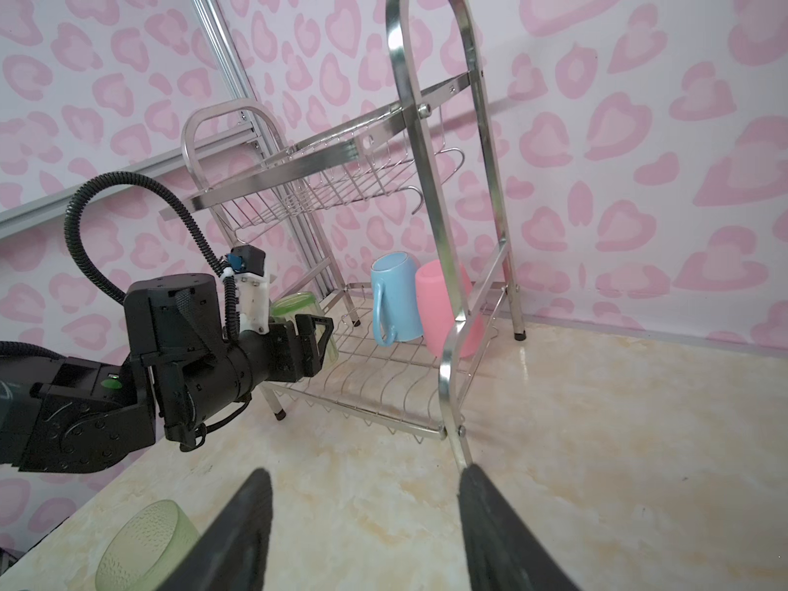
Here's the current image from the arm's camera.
Which way the green cup at pixel column 149, row 546 moves to reach the handle at pixel column 379, row 284, left or right in the image: right.
The rack at pixel column 359, row 390, compared to the green cup at pixel column 149, row 546, appears on the right side in the image.
The green cup at pixel column 149, row 546 lies, in relation to the pink cup at pixel column 435, row 309, on the left side of it in the image.
